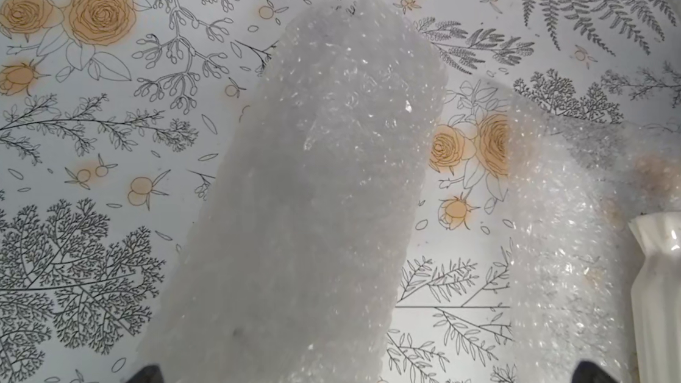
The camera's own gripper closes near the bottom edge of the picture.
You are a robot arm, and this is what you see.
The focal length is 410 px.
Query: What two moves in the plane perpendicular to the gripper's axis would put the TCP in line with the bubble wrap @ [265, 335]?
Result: left 1.3 inches, down 1.2 inches
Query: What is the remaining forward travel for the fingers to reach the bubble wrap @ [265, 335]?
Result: 1.5 inches
